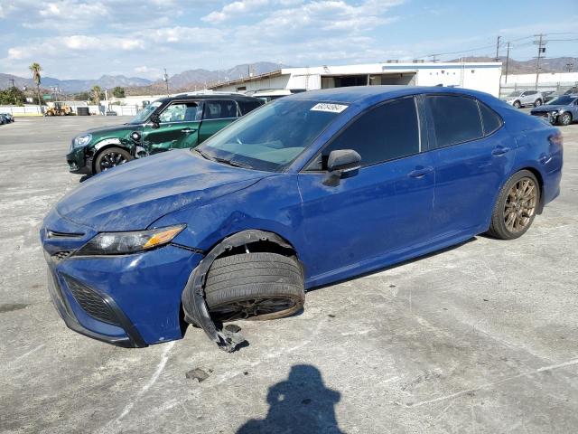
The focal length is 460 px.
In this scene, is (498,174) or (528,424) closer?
(528,424)

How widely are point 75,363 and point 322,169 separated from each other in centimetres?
206

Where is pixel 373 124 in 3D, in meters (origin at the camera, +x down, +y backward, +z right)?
(-0.72, -3.60, 0.66)

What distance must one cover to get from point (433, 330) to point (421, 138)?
1.56m

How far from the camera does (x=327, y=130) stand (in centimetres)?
342

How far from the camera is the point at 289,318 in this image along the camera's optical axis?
3.42 m

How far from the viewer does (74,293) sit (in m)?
2.82

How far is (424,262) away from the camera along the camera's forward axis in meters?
4.40

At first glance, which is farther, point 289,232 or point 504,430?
point 289,232

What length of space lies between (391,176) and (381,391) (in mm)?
1615

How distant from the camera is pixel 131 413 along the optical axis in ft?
8.01

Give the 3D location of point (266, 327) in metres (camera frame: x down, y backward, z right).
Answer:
(0.79, -3.29, -0.16)

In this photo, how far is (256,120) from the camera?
423cm

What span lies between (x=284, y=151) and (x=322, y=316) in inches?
49.5

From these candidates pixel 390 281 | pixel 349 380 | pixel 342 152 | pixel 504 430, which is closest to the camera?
pixel 504 430

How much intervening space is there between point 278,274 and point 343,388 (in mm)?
779

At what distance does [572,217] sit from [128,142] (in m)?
7.44

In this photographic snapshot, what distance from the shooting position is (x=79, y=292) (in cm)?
279

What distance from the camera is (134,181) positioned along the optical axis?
3.40 m

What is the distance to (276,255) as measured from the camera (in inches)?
120

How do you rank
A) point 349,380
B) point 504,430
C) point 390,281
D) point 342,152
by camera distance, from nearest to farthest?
point 504,430, point 349,380, point 342,152, point 390,281

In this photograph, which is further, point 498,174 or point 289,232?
point 498,174

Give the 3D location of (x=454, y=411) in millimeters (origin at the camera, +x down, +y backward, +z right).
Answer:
(1010, -2400, 860)
